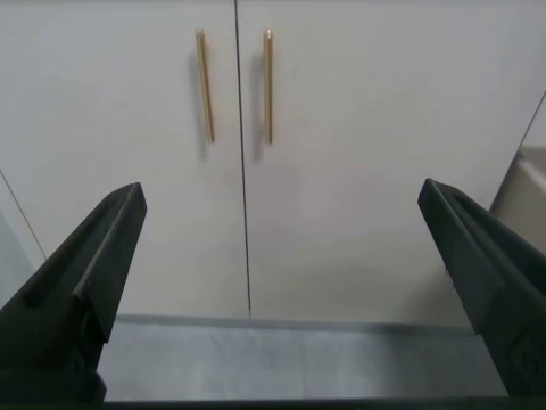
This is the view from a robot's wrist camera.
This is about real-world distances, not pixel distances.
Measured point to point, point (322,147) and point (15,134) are 46.8 centimeters apart.
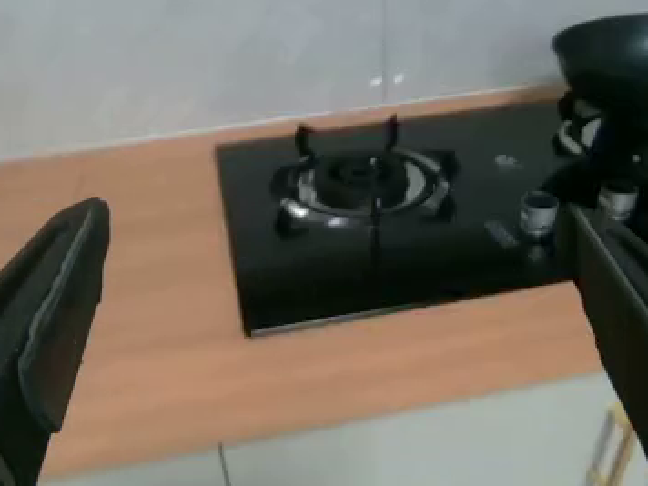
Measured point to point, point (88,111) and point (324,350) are 61.3 centimeters apart.
